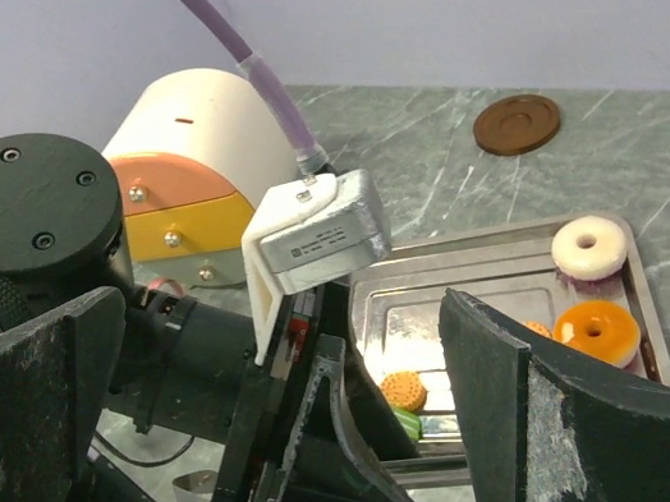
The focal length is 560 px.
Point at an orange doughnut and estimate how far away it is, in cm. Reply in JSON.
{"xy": [597, 331], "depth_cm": 49.8}
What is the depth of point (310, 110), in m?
0.997
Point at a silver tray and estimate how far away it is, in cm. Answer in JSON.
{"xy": [492, 262], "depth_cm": 62.1}
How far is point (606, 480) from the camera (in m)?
0.068
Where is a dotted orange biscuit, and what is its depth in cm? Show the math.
Location: (402, 386)
Edges: (395, 373), (414, 412)
Size in pixels = √((414 - 395)² + (412 - 373)²) = 43 px
True size ≈ 4.3 cm
Depth = focal length · true size / size in pixels = 560 · 4.3 / 43 = 56.0 cm
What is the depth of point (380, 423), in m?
0.276
